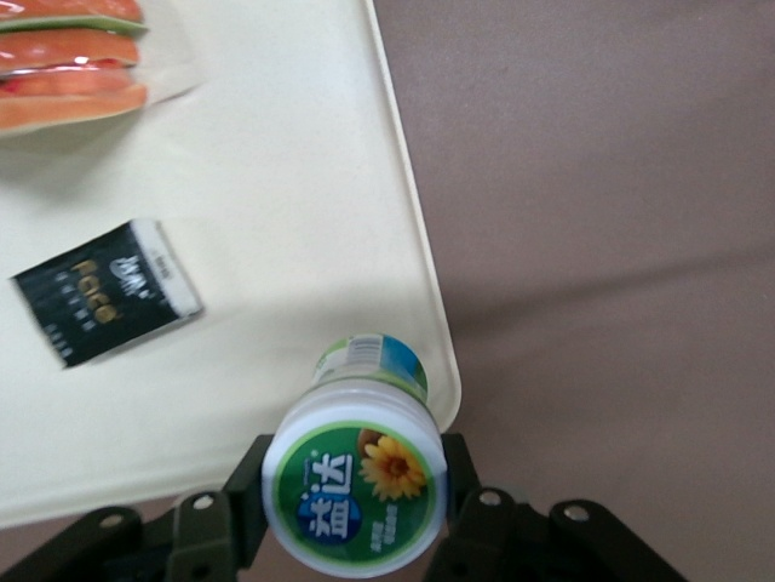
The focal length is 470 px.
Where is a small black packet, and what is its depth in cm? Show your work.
Position in the image: (107, 292)
Edge pixels: (40, 326), (176, 261)
Size in the image = √((176 − 40)² + (326 − 261)²) = 151 px
Real size ≈ 7.3 cm
Depth = focal length × real size / size in the image = 470 × 7.3 / 151 = 22.7 cm
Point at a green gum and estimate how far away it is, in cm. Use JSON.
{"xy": [356, 483], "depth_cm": 13.0}
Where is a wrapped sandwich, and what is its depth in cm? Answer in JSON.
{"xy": [75, 57], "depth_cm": 19.8}
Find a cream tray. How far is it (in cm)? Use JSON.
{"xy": [292, 181], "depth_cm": 23.9}
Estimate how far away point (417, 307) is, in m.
0.248
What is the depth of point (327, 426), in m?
0.129
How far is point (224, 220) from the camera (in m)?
0.245
